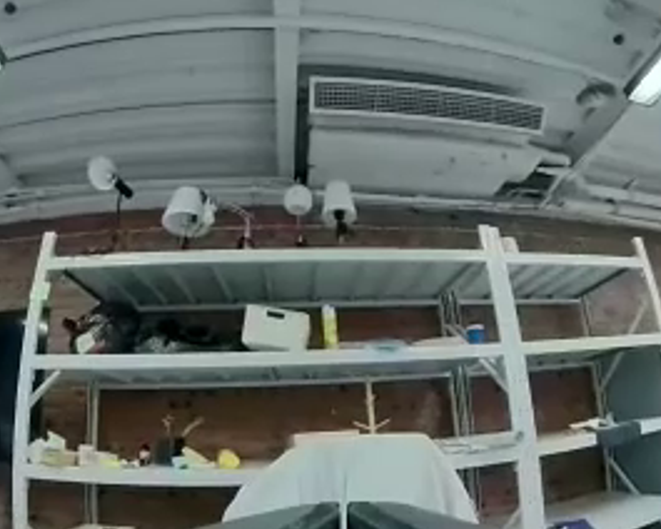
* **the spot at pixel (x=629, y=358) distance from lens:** 1.75 metres
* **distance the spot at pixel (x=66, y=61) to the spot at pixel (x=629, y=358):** 3.40 metres
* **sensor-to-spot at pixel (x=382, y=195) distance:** 2.26 metres
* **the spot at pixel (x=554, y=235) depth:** 2.50 metres
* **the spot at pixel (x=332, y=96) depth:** 1.73 metres
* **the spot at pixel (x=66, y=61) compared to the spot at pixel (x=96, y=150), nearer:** The spot at pixel (x=66, y=61)
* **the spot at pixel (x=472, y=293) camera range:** 2.07 metres
